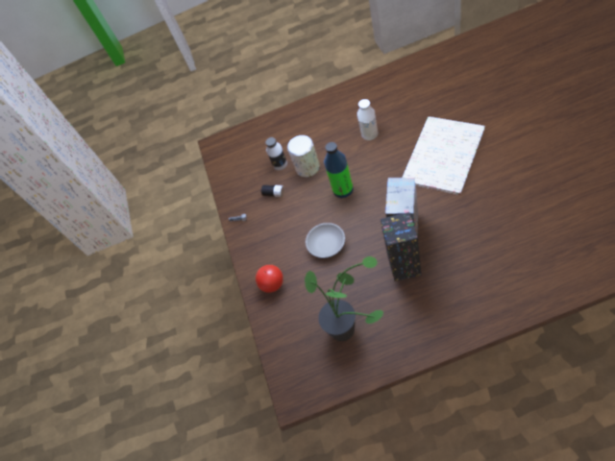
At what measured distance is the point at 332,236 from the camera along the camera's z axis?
4.964ft

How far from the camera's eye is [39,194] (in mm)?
2313

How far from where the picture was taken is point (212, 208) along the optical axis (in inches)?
106.21

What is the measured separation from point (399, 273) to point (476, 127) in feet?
1.748

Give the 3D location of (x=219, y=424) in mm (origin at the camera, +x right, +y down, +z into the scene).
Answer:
(-340, 752, 2119)

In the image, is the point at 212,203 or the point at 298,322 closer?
the point at 298,322

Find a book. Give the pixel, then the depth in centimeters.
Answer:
[444, 155], 156.7 centimeters

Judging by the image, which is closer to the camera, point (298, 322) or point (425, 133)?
point (298, 322)

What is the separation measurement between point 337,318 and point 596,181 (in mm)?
770

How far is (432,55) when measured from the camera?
1806 mm

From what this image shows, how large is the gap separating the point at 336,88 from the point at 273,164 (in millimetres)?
367

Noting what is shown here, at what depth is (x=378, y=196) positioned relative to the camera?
155.6 cm

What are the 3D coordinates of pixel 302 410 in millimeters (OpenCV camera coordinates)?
(-12, 421, 1283)

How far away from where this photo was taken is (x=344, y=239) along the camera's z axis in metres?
1.476

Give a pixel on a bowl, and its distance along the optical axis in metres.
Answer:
(325, 240), 1.512 metres

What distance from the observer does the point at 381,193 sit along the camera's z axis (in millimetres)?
1559

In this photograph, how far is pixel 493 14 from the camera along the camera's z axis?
2.436 m

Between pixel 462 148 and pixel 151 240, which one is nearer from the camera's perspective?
pixel 462 148

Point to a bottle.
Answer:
(276, 154)

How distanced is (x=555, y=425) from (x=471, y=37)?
133.5 cm
